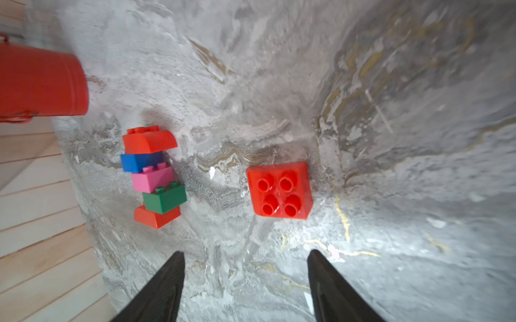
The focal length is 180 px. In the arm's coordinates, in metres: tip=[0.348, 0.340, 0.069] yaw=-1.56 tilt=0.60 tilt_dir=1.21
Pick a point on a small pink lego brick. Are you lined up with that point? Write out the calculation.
Small pink lego brick: pixel (154, 178)
Spot straight below the gripper: (288, 212)
Error right in the image ≈ -0.138 m
Error up in the image ≈ 0.006 m
Image right, in the arm's axes = (cos(yaw), sin(yaw)) = (cos(-1.56), sin(-1.56)) = (0.011, -1.000)
Image up, in the arm's axes = (-sin(yaw), cos(yaw)) = (1.000, 0.011)
Move = error right * image right + error up * image up = -0.138 * (0.011, -1.000) + 0.006 * (1.000, 0.011) = (0.004, 0.138) m
New position = tip + move = (0.348, 0.340) + (0.004, 0.138) = (0.352, 0.478) m
Distance to move = sqrt(0.004^2 + 0.138^2) = 0.138 m
Lined up (within 0.02 m)? 0.138 >= 0.02, so no
